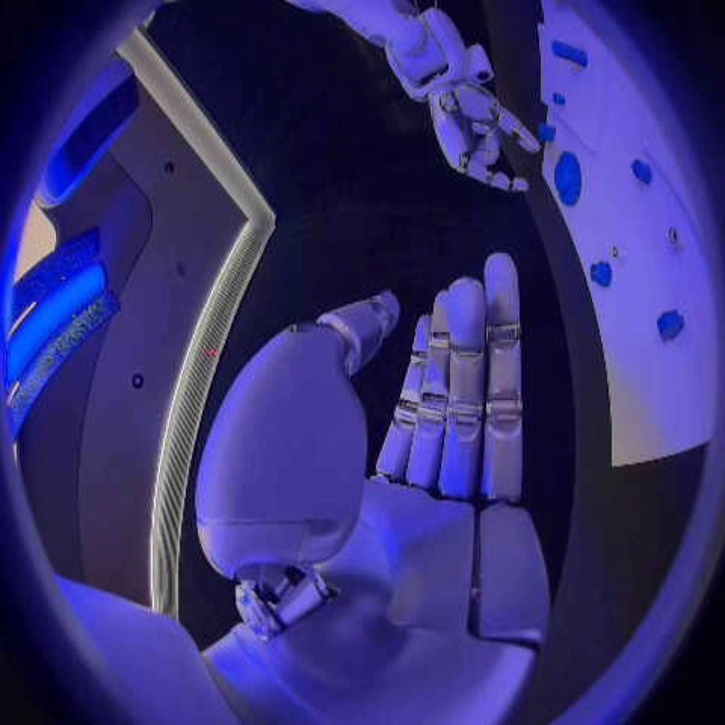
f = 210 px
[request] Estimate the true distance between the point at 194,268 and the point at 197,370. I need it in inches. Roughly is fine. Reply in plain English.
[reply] The Euclidean distance from the point at 194,268 to the point at 197,370 measures 19 inches.
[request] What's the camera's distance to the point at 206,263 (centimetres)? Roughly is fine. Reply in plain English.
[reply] The estimated depth of the point at 206,263 from the camera is 96 centimetres.
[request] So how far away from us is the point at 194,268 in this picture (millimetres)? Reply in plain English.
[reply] In camera coordinates, the point at 194,268 has a depth of 892 millimetres.
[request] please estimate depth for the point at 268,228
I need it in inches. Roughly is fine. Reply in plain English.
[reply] The point at 268,228 lies at roughly 51 inches from the camera.
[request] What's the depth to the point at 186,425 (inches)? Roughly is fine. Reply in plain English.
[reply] The camera is separated from the point at 186,425 by 32 inches.
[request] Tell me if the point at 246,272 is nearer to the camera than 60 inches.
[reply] yes
